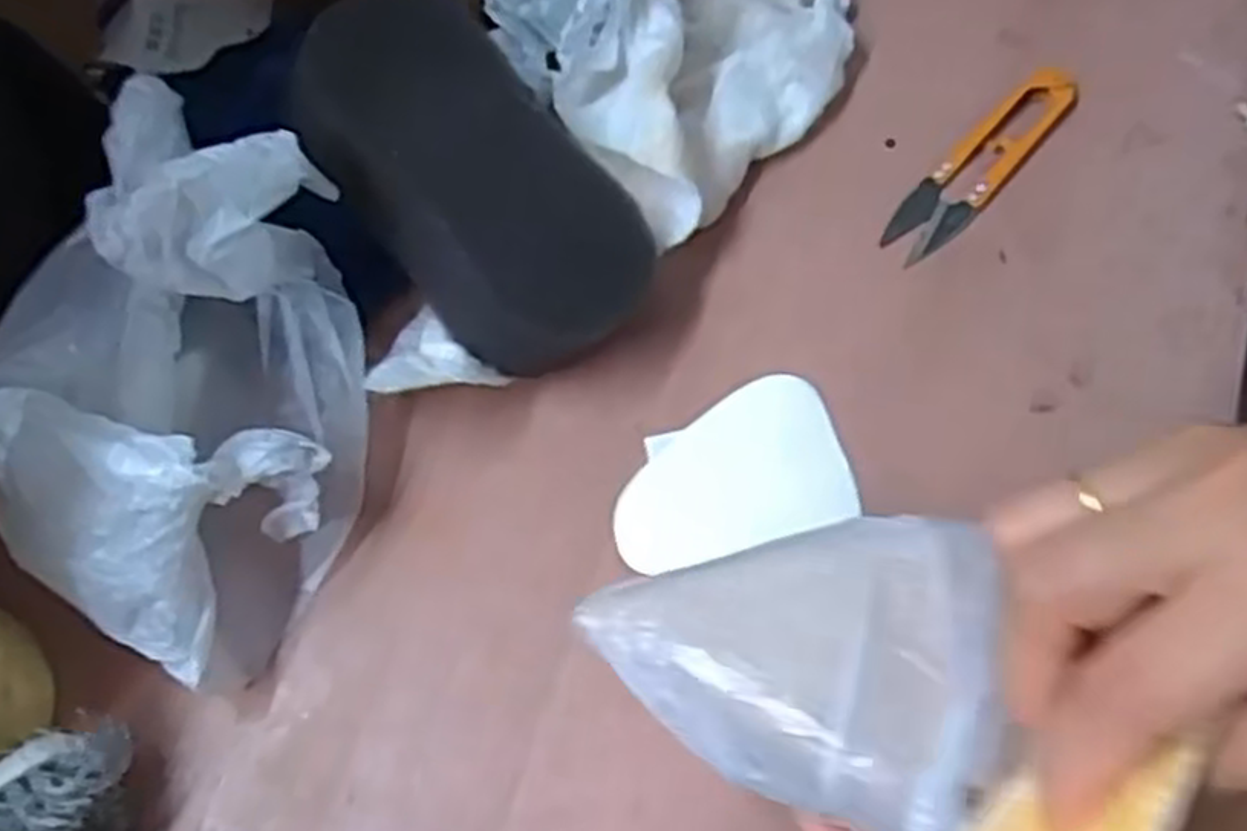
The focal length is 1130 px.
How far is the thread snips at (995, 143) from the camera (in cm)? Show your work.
Opposite edges: (882, 250), (1061, 71)
Actual size ≈ 9.6 cm
Size in the image = √((1061 − 882)² + (250 − 71)²) = 253 px
Distance = focal length × actual size ÷ size in the image = 1130 × 9.6 ÷ 253 = 42.9 cm
